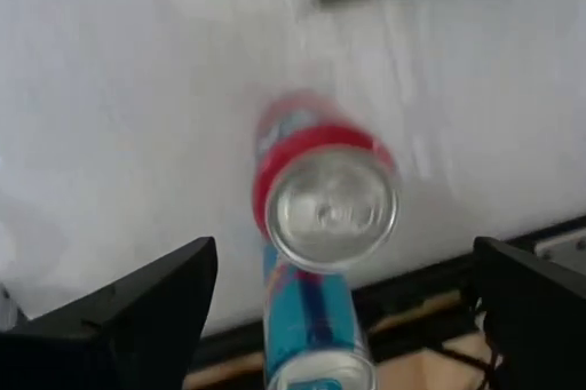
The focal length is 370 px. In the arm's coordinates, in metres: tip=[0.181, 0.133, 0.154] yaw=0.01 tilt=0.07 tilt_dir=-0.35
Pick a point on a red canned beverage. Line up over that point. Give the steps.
Red canned beverage: pixel (325, 182)
Spot straight below the gripper: (332, 198)
Gap right in the picture ≈ -0.003 m
Gap up in the picture ≈ 0.007 m
Picture right, in the arm's axes = (cos(yaw), sin(yaw)) = (cos(0.01), sin(0.01)) = (1.000, 0.010)
Picture up, in the arm's axes = (-sin(yaw), cos(yaw)) = (-0.010, 1.000)
Move = gap right × picture right + gap up × picture up = -0.003 × (1.000, 0.010) + 0.007 × (-0.010, 1.000) = (-0.003, 0.007) m
Target = tip + move = (0.181, 0.133) + (-0.003, 0.007) = (0.178, 0.140) m
Length of the move = √((-0.003)² + 0.007²) = 0.008 m
Lined up before the move (within 0.02 m)? 0.008 < 0.02, so yes
